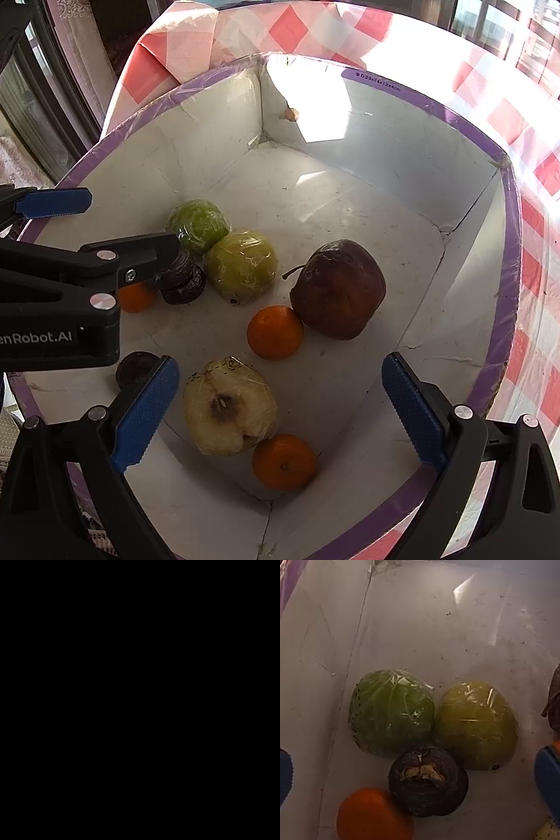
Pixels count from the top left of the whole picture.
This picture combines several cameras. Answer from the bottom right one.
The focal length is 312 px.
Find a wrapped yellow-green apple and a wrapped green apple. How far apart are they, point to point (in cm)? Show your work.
Wrapped yellow-green apple: at (477, 725), depth ≈ 18.4 cm
Wrapped green apple: at (391, 713), depth ≈ 18.2 cm
Gap in the image plane ≈ 5.2 cm
Depth gap = 18.4 - 18.2 = 0.2 cm
Total distance = √(gap in the image plane² + depth gap²) = √(5.2² + 0.2²) = 5.2 cm
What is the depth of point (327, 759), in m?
0.196
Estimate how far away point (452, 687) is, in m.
0.210
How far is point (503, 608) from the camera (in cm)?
25.3
